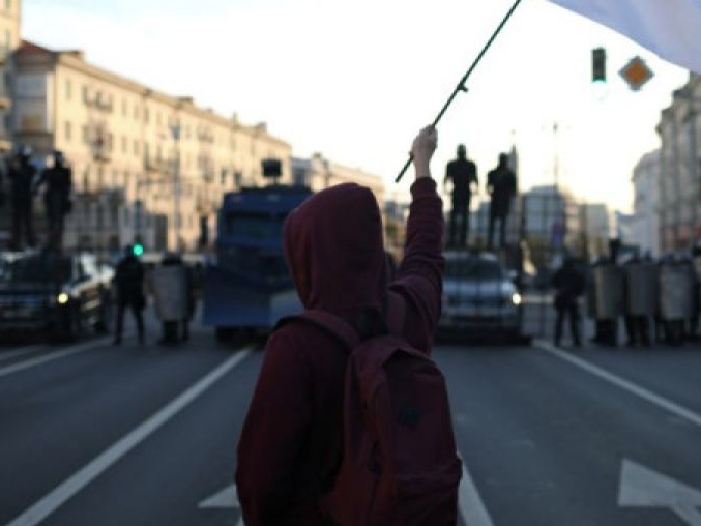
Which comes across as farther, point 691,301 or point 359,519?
point 691,301

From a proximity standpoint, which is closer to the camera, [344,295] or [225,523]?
[344,295]

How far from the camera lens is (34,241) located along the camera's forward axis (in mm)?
31069

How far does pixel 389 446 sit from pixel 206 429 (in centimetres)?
979

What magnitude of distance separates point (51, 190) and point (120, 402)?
1435 cm

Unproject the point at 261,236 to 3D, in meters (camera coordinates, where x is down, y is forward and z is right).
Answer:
(-0.54, 25.80, -1.82)

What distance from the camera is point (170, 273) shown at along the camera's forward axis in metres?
26.0

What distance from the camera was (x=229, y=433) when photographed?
1217 centimetres

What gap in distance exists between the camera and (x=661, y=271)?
976 inches

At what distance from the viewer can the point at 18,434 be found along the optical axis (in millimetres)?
12215

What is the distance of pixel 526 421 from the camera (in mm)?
13034

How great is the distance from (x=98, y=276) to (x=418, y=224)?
27052 mm

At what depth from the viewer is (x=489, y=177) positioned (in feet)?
89.3

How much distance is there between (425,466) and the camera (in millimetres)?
2902

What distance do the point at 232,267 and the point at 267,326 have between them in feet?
4.81

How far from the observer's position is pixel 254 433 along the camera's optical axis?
3.05 metres

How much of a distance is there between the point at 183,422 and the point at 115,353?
10767 millimetres

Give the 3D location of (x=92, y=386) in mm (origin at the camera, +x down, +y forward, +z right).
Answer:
(1646, 16884, -3434)

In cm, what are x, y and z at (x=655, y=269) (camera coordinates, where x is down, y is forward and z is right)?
(13, 2478, 602)

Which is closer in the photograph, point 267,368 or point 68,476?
point 267,368

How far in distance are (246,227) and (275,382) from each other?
23316mm

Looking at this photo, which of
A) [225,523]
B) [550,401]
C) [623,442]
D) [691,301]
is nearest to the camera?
[225,523]

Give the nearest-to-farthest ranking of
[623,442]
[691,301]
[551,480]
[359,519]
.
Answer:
[359,519] → [551,480] → [623,442] → [691,301]
